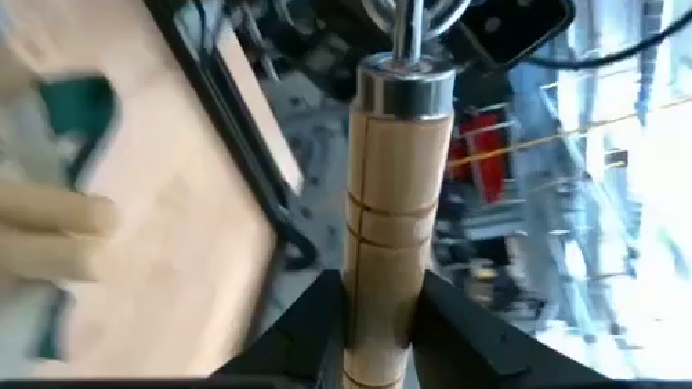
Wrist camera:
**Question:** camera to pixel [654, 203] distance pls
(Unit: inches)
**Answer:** 168.6

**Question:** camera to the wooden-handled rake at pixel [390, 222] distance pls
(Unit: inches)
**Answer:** 3.2

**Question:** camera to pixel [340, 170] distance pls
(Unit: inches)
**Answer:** 159.2

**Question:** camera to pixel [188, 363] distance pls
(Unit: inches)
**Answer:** 17.1

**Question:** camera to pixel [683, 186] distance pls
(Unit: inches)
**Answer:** 159.3

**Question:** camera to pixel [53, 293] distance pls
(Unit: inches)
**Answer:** 6.8

